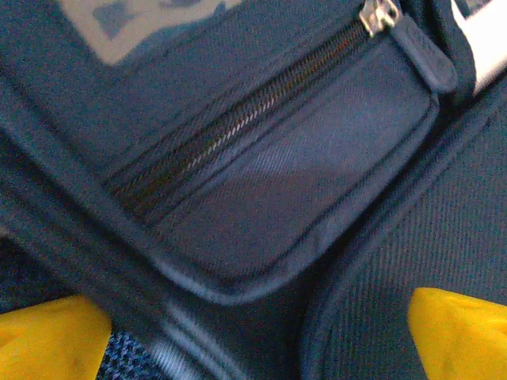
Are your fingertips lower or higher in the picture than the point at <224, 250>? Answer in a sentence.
In the picture, the fingertips appear lower than the point at <224, 250>.
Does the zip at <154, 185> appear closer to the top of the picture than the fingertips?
Yes.
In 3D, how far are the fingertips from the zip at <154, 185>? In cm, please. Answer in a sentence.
The zip at <154, 185> sits 4.7 centimetres from the gripper's fingertips.
